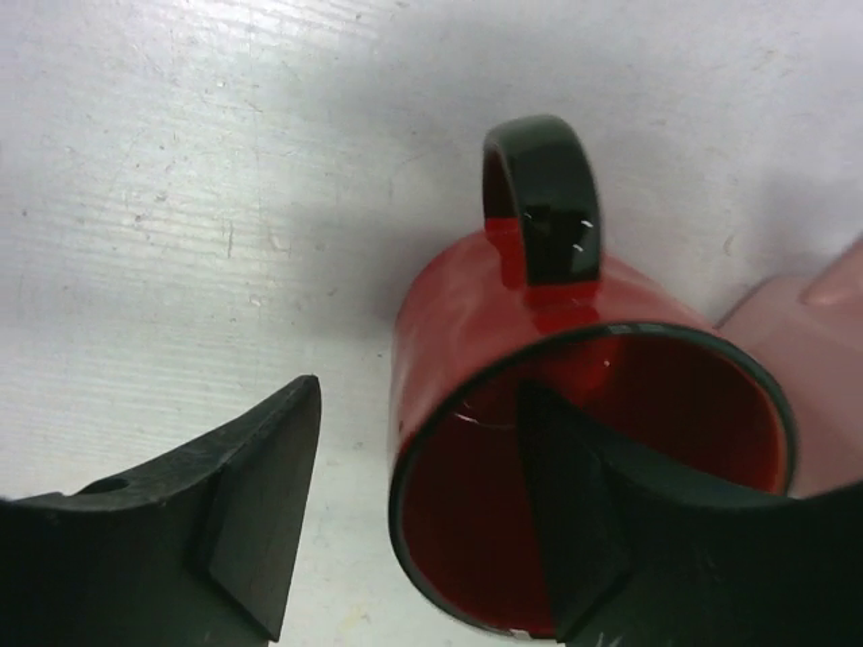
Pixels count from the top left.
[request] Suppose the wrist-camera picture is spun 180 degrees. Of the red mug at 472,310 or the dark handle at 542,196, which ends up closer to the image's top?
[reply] the red mug
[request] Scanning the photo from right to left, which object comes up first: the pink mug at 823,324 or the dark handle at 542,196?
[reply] the pink mug
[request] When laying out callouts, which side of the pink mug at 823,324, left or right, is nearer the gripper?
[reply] left
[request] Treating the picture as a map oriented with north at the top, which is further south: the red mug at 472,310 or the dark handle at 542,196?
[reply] the red mug
